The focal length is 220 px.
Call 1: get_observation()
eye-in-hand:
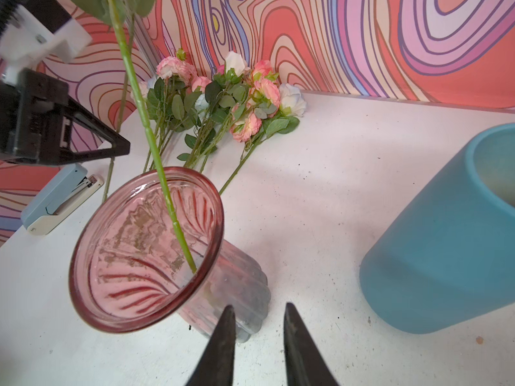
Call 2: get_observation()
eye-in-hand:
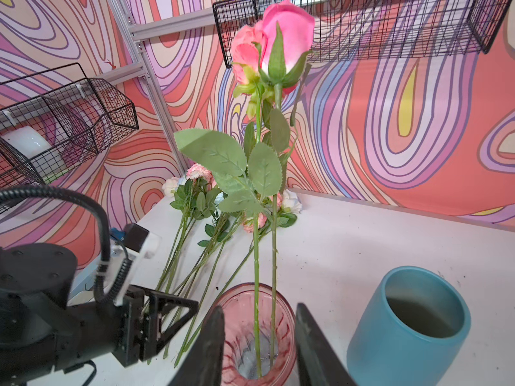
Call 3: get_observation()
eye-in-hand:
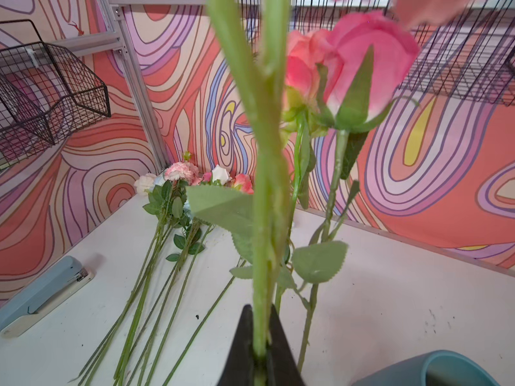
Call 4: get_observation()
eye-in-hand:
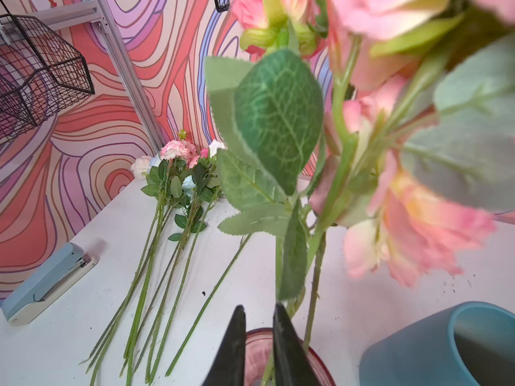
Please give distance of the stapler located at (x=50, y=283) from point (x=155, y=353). 25.4cm
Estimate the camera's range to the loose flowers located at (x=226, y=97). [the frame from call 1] 48.3cm
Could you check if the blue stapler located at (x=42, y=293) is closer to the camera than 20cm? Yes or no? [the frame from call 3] no
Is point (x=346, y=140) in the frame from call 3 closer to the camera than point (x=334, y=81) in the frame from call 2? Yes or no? yes
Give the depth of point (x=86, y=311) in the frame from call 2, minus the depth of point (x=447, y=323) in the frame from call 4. 7.4cm
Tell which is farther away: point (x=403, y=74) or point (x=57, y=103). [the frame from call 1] point (x=403, y=74)
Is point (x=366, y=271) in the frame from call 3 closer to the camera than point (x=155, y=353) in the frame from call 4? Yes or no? no
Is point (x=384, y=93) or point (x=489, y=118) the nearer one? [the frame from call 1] point (x=489, y=118)
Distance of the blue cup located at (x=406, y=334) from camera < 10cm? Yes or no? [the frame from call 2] no
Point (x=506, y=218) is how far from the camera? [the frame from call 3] 46.0cm
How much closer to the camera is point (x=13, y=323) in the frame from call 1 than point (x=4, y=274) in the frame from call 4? 12.3cm
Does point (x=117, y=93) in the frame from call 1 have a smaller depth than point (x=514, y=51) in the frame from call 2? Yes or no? no
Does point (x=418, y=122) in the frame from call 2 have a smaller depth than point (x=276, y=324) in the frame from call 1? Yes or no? no
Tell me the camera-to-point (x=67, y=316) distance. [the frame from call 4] 41.4cm
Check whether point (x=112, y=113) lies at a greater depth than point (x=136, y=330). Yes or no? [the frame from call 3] yes
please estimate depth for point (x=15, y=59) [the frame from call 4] 41.4cm
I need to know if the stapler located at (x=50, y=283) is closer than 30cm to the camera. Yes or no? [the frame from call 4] no
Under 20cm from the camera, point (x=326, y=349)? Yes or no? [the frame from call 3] no
